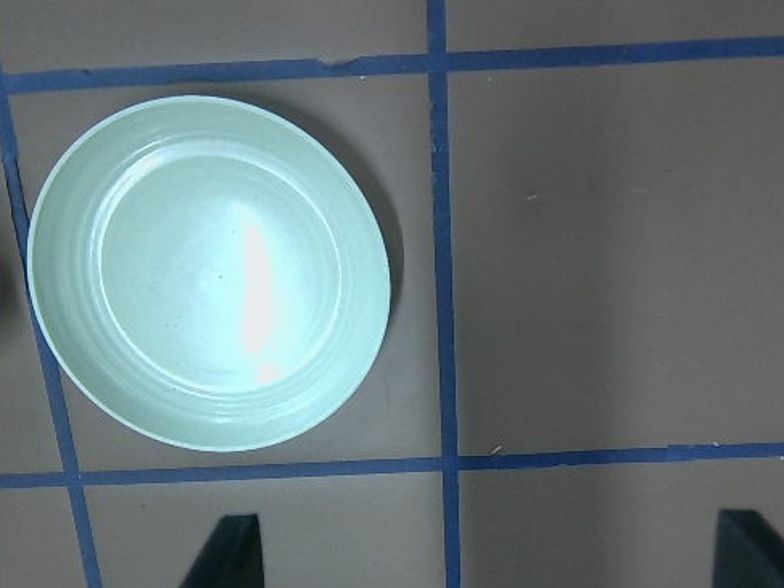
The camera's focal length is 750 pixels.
### Is the width of the plate above 26 cm?
(a) No
(b) Yes
a

